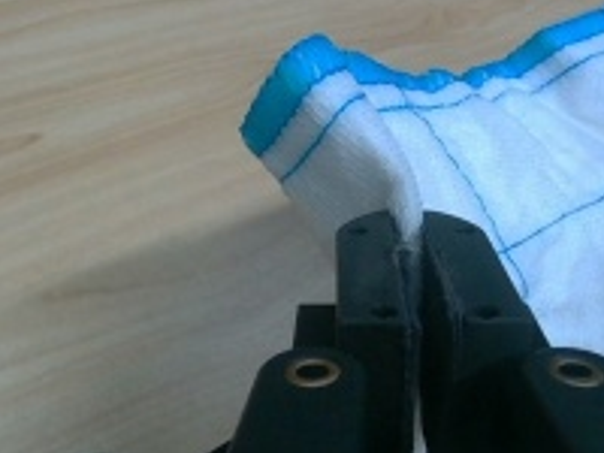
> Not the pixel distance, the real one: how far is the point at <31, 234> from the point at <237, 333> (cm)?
7 centimeters
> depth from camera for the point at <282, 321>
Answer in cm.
19 centimeters
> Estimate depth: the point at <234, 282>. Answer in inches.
8 inches
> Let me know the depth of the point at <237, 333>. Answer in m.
0.19 meters
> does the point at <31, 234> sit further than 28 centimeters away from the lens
no
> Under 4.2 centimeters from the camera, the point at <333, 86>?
no
